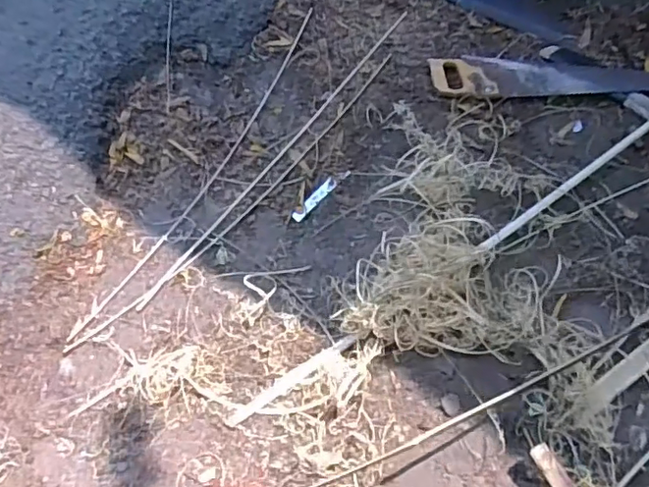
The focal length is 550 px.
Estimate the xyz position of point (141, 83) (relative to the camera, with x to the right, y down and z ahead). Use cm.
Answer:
(-39.4, -34.4, 118.4)

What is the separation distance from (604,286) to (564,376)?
215 mm

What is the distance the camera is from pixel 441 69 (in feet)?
3.951

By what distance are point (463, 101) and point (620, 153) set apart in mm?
317

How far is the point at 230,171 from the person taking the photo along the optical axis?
3.616 ft

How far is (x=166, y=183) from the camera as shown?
3.595 feet

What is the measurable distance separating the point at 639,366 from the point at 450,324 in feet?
1.009

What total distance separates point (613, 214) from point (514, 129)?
254 mm

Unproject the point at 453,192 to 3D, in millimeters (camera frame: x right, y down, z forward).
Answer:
(233, -92, 1011)

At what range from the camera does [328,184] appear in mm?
1087

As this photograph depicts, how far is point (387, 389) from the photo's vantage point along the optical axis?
32.63 inches

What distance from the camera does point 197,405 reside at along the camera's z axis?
85.8 cm

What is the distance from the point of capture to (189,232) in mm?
1027

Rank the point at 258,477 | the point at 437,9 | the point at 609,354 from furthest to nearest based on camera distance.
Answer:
1. the point at 437,9
2. the point at 609,354
3. the point at 258,477

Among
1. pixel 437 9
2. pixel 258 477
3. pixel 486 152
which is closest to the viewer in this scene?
pixel 258 477

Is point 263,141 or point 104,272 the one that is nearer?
point 104,272

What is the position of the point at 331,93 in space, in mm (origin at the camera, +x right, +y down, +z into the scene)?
(14, -325, 1201)

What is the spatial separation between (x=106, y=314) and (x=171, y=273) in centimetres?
12.8

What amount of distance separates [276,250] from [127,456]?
1.357 ft

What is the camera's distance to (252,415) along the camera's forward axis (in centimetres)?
84.3

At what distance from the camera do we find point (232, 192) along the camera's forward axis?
1080mm

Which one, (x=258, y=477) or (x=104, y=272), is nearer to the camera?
(x=258, y=477)

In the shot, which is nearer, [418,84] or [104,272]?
[104,272]
